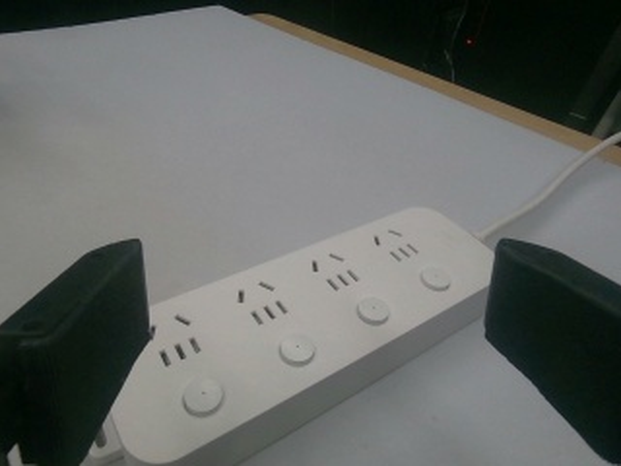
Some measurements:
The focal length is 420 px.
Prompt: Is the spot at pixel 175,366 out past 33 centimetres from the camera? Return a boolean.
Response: false

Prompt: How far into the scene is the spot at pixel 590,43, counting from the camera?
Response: The z-distance from the camera to the spot at pixel 590,43 is 1.462 metres.

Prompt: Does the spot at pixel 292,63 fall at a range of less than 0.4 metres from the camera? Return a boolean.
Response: false

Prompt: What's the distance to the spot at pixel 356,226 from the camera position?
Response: Measured from the camera, the spot at pixel 356,226 is 0.293 metres away.

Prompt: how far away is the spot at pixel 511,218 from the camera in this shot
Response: The camera is separated from the spot at pixel 511,218 by 0.298 metres.

